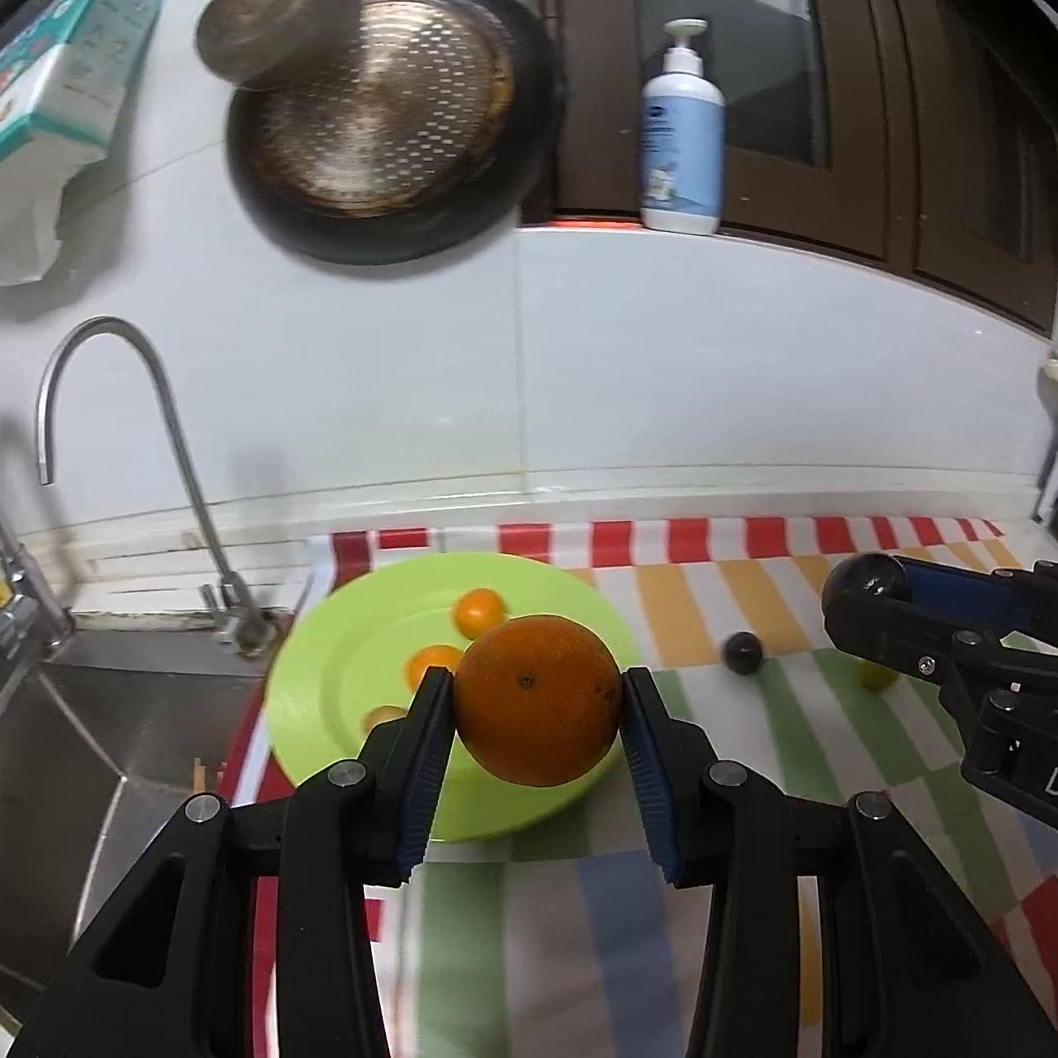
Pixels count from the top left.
versus the big orange located at (535,688), the green plate located at (345,655) in camera depth: farther
The big orange located at (535,688) is placed, relative to the green plate located at (345,655), to the right in this shot.
